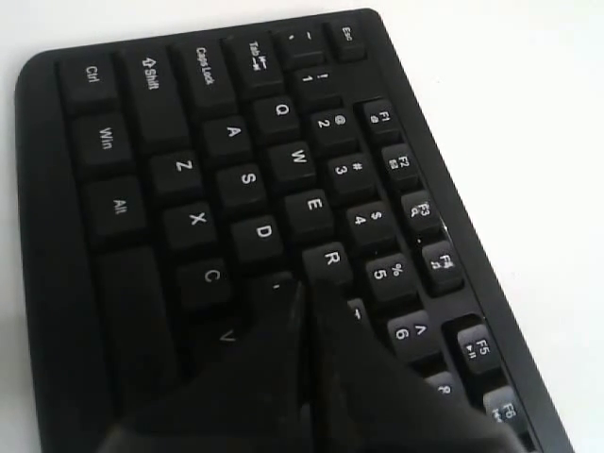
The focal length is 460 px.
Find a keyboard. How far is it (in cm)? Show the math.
Location: (123, 151)
Edge pixels: (23, 265), (473, 230)
Size in pixels = √((473 − 23)² + (265 − 230)²) = 451 px
True size ≈ 14.6 cm
Distance = focal length × true size / size in pixels = 460 × 14.6 / 451 = 14.9 cm
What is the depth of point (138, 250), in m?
0.140
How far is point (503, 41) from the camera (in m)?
0.224
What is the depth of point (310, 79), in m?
0.172
